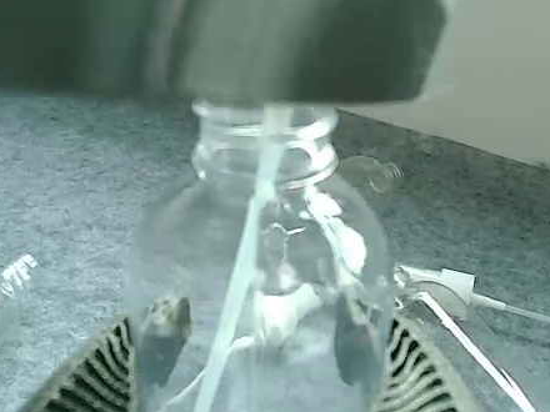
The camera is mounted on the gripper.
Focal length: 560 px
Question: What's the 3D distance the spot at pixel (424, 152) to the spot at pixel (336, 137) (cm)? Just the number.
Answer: 6.9

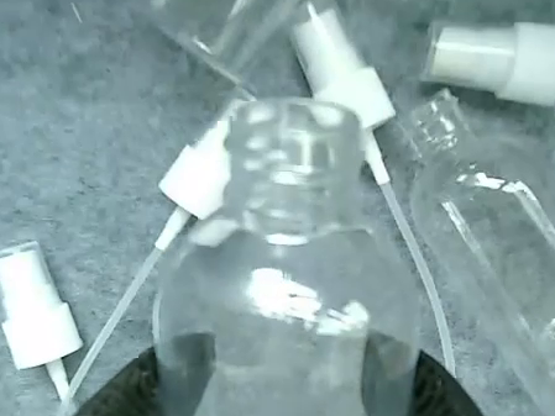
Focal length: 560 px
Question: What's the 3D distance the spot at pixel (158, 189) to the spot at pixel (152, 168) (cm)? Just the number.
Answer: 0.8

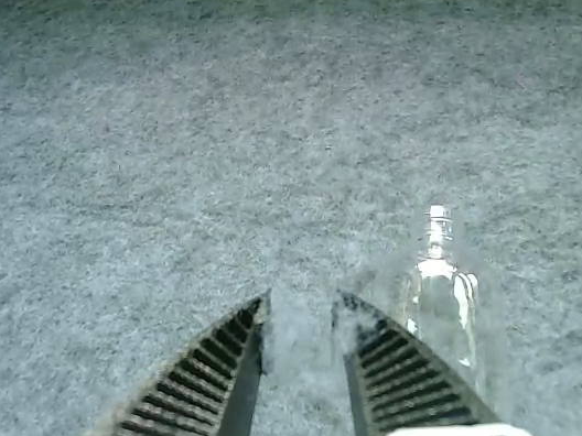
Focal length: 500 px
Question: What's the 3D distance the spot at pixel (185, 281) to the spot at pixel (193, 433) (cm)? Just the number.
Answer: 12.4

